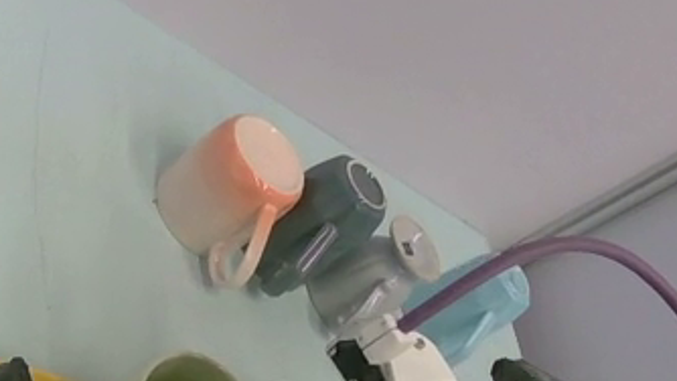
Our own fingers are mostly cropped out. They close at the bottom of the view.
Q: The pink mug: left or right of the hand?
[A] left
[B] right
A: [A]
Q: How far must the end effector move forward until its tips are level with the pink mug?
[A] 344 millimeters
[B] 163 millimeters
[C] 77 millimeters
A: [A]
